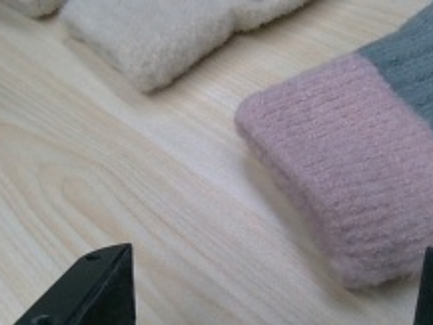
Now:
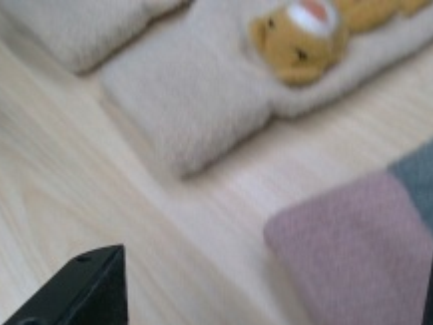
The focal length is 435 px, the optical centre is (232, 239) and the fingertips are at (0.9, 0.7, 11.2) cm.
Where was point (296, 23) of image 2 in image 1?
out of view
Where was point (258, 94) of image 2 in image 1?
[219, 4]
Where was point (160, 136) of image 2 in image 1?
[124, 49]
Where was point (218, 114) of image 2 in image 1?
[181, 24]
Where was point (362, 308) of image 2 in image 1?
[340, 166]
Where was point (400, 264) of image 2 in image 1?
[374, 127]
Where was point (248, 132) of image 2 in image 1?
[212, 45]
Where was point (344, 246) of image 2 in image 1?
[316, 116]
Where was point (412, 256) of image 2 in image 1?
[386, 119]
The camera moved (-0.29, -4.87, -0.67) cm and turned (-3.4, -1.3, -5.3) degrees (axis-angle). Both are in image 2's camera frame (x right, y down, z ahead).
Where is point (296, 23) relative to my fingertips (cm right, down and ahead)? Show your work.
Match in image 1: out of view, so can't triangulate
Estimated depth ≈ 18.1 cm
Right of the camera = (x − centre x) × depth ÷ focal length = (296 − 232) × 18.1 ÷ 435 = 2.7 cm
Down from the camera = (y − centre y) × depth ÷ focal length = (23 − 239) × 18.1 ÷ 435 = -9.0 cm
Offset = (right, down, depth) − fingertips = (2.7, -9.0, 18.1) − (0.9, 0.7, 11.2) = (1.8, -9.7, 6.9) cm
Between the fingers? no
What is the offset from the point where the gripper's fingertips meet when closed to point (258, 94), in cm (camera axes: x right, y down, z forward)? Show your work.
Match in image 1: (219, 4)
Lens distortion: small
Corrected for the turn = (219, 4) rotated by (3.4, 1.3, 5.3) degrees = (252, -30)
Parallax in y = -30 − 94 = -124 px
Pixels from centre = -30 − 239 = -269 px
Depth = (focal length × move down − pixels from centre × move ahead) ÷ parallax = (435 × (-4.87) − (-269) × (-0.67)) ÷ (-124) = (-2118.45 − 180.23) ÷ (-124) = -2298.68 ÷ (-124) = 18.5 cm
Right of the camera = (x − centre x) × depth ÷ focal length = (258 − 232) × 18.5 ÷ 435 = 1.1 cm
Down from the camera = (y − centre y) × depth ÷ focal length = (94 − 239) × 18.5 ÷ 435 = -6.2 cm
Offset = (right, down, depth) − fingertips = (1.1, -6.2, 18.5) − (0.9, 0.7, 11.2) = (0.2, -6.9, 7.3) cm
Between the fingers? no
